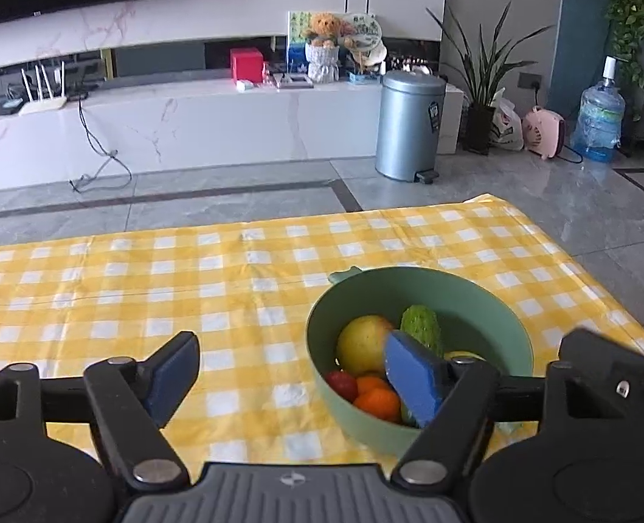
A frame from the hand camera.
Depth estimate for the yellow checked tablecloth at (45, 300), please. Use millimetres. Estimated at 487 millimetres.
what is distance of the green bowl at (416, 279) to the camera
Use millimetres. I'd say 452 millimetres.
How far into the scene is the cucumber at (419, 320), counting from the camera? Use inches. Estimated at 15.6 inches.
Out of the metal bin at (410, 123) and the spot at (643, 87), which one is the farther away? Looks like the spot at (643, 87).
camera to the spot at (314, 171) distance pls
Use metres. Maybe 1.793 metres.
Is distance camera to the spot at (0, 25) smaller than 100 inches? Yep.
